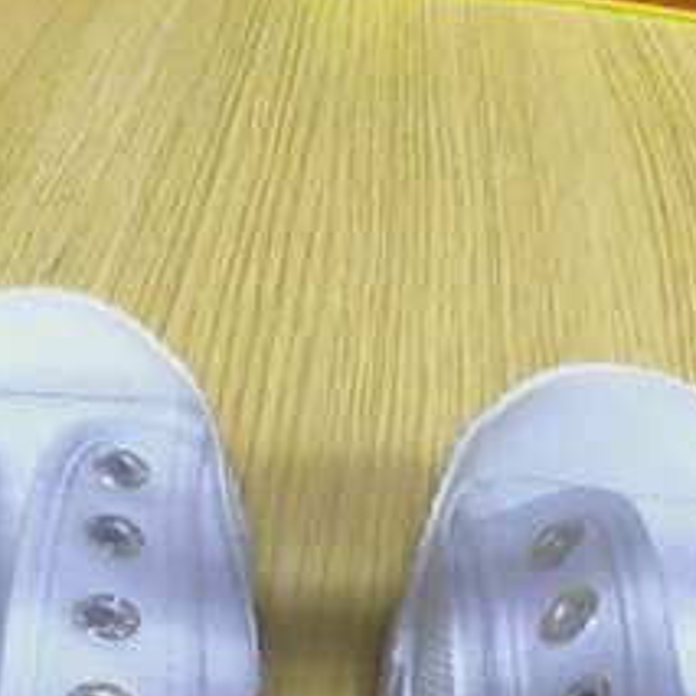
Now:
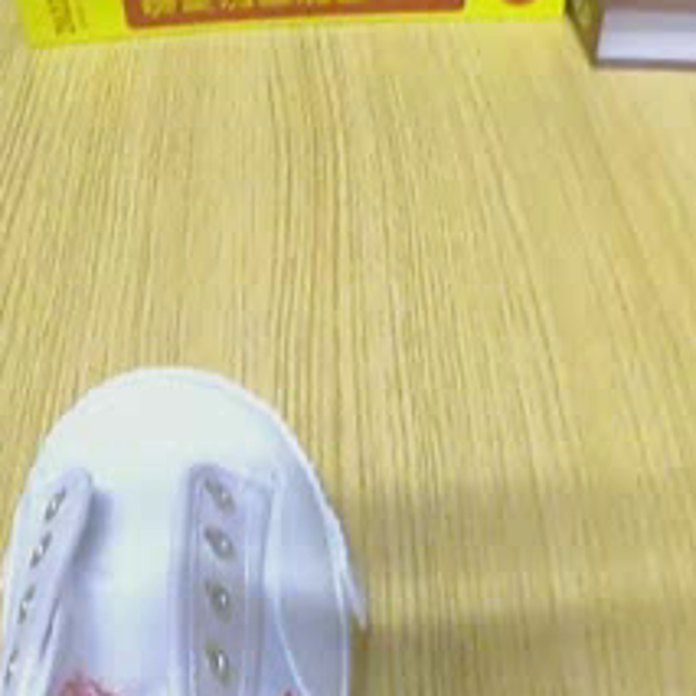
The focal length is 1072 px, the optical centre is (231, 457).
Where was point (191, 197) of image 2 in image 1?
[538, 170]
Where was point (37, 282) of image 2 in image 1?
[347, 241]
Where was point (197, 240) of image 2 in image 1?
[556, 220]
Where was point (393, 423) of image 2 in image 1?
out of view
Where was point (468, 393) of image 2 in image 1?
out of view
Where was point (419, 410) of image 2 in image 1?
out of view
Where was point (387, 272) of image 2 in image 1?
out of view
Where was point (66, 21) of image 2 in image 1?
out of view
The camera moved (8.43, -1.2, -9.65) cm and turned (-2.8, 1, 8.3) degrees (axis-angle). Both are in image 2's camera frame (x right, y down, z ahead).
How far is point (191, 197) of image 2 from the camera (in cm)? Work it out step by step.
Same point in image 1: (538, 170)
Lens distortion: too large to triangulate
Estimated depth ≈ 38.9 cm
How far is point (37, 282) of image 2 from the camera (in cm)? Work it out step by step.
Same point in image 1: (347, 241)
Lens distortion: too large to triangulate
Estimated depth ≈ 37.3 cm
